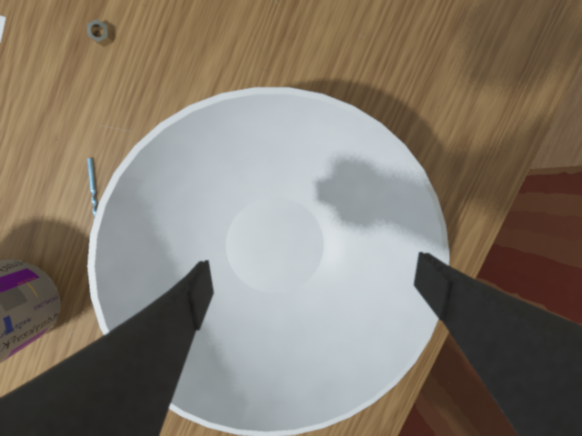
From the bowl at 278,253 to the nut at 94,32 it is 0.20 metres.
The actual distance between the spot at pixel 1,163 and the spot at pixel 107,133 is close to 0.08 metres.
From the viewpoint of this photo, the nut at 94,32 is 0.19 metres away.
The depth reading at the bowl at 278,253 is 0.21 metres.
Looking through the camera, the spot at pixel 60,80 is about 0.19 metres away.
